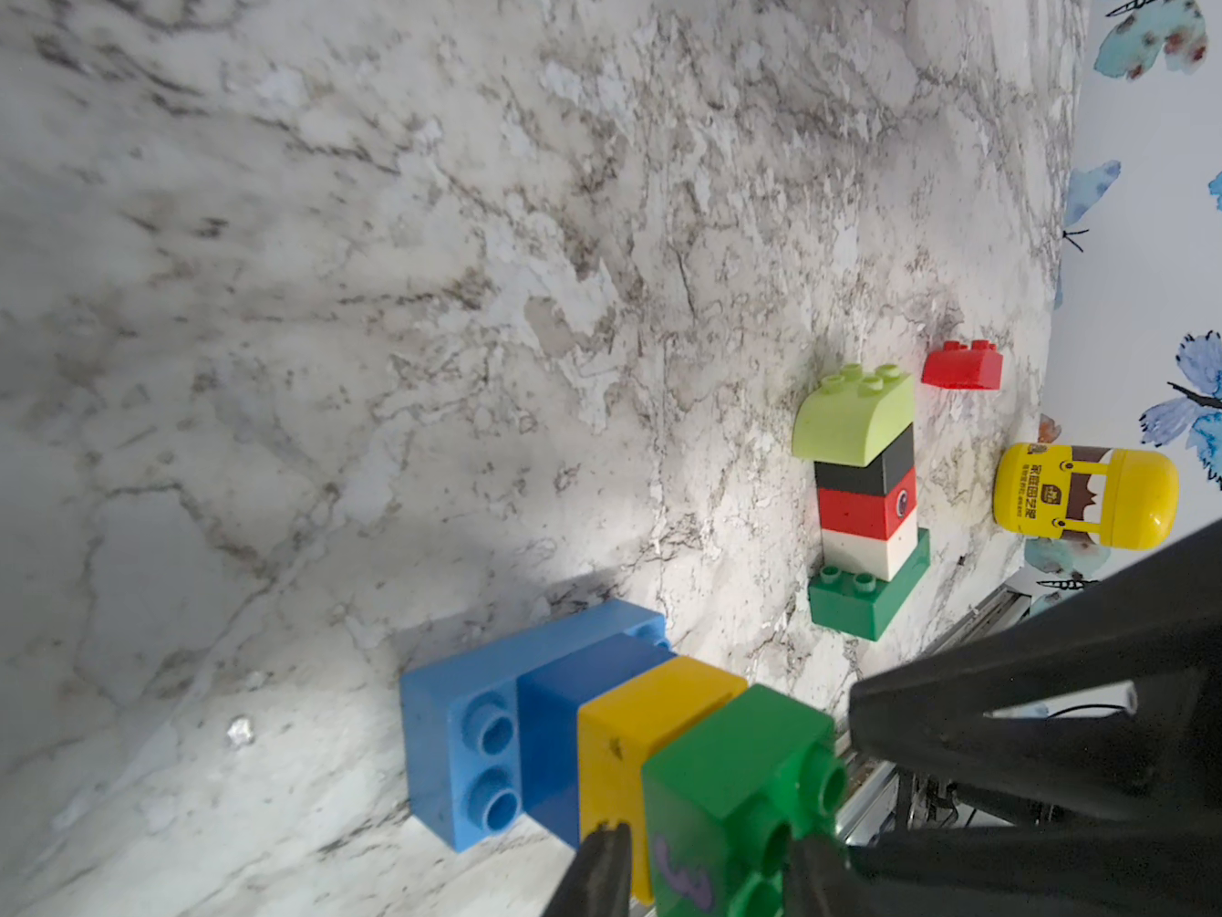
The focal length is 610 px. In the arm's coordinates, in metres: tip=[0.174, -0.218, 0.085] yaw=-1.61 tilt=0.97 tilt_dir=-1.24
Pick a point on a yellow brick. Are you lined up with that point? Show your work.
Yellow brick: at (648, 713)
Going straight down, the gripper lands at: (702, 856)
Gap right in the image ≈ 0.011 m, after correcting for the viewing angle (in raw pixels, the point is left of the landing spot)
Gap up in the image ≈ 0.012 m
Image right, in the arm's axes = (cos(yaw), sin(yaw)) = (cos(-1.61), sin(-1.61)) = (-0.039, -0.999)
Image up, in the arm's axes = (-sin(yaw), cos(yaw)) = (0.999, -0.039)
Move = gap right * image right + gap up * image up = 0.011 * (-0.039, -0.999) + 0.012 * (0.999, -0.039) = (0.012, -0.011) m
Goal = tip + move = (0.174, -0.218) + (0.012, -0.011) = (0.186, -0.229) m
Distance to move = sqrt(0.012^2 + (-0.011)^2) = 0.016 m
Lined up (within 0.02 m)? 0.016 < 0.02, so yes
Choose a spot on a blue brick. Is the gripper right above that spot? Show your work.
Blue brick: at (569, 682)
Going straight down, the gripper lands at: (702, 856)
Gap right in the image ≈ 0.011 m, after correcting for the viewing angle (in raw pixels, the point is left of the landing spot)
Gap up in the image ≈ 0.011 m
Image right, in the arm's axes = (cos(yaw), sin(yaw)) = (cos(-1.61), sin(-1.61)) = (-0.039, -0.999)
Image up, in the arm's axes = (-sin(yaw), cos(yaw)) = (0.999, -0.039)
Move = gap right * image right + gap up * image up = 0.011 * (-0.039, -0.999) + 0.011 * (0.999, -0.039) = (0.011, -0.011) m
Goal = tip + move = (0.174, -0.218) + (0.011, -0.011) = (0.185, -0.229) m
Distance to move = sqrt(0.011^2 + (-0.011)^2) = 0.016 m
Lined up (within 0.02 m)? 0.016 < 0.02, so yes
